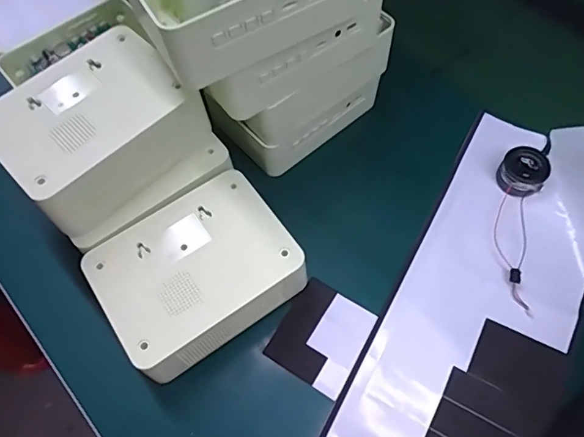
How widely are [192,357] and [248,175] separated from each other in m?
0.16

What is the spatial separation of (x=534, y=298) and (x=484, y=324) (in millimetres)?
46

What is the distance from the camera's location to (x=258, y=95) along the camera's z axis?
0.34 m

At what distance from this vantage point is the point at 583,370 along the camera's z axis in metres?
0.35

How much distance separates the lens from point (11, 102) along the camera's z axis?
0.35 m

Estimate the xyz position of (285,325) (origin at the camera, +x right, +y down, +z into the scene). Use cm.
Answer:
(-0.5, 8.5, 37.7)

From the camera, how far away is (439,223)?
412 millimetres

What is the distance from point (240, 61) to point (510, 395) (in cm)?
30.1

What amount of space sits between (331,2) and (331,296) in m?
0.22

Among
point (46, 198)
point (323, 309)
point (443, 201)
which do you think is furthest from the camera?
point (443, 201)

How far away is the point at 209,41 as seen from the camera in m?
0.28

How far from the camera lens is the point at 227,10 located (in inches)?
10.80

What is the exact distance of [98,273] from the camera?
1.141 feet

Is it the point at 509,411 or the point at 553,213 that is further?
the point at 553,213

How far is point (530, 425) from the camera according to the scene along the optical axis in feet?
1.09

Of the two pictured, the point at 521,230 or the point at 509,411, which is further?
the point at 521,230

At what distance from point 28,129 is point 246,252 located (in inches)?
7.32

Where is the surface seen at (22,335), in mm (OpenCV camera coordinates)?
(-574, 251, 1016)

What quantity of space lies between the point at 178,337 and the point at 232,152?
162mm

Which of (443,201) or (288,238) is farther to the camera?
(443,201)

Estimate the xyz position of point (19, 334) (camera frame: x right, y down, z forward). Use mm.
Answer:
(-576, 245, 1010)

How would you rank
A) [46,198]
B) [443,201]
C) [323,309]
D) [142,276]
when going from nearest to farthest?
[46,198] → [142,276] → [323,309] → [443,201]

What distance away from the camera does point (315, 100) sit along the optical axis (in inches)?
15.44
